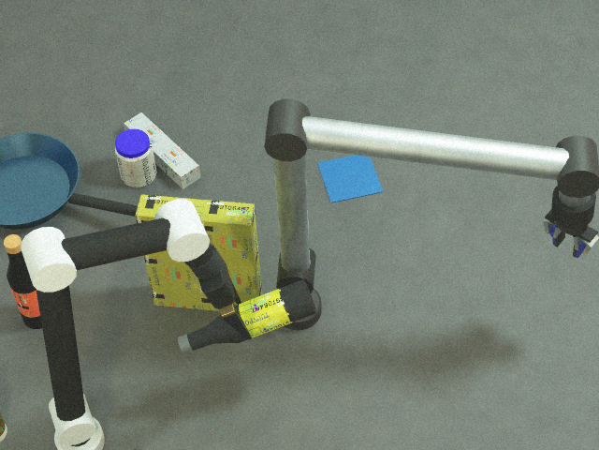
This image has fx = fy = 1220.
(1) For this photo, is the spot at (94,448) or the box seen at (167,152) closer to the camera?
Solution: the spot at (94,448)
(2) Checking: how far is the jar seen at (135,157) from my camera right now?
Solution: About 2.39 metres from the camera.
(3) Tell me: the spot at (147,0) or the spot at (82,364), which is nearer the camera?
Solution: Should be the spot at (82,364).
